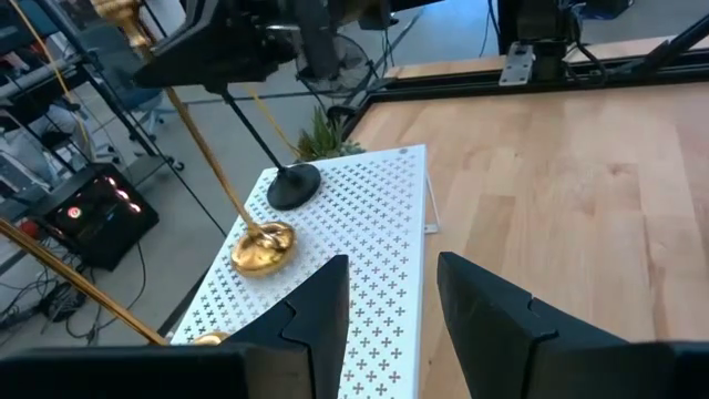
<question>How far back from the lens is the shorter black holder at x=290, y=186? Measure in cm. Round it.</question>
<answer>About 41 cm</answer>
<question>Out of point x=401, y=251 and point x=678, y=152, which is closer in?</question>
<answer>Point x=401, y=251</answer>
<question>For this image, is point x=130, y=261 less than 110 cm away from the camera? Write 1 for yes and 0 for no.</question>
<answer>0</answer>
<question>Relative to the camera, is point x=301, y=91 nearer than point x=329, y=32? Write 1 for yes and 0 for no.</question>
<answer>0</answer>
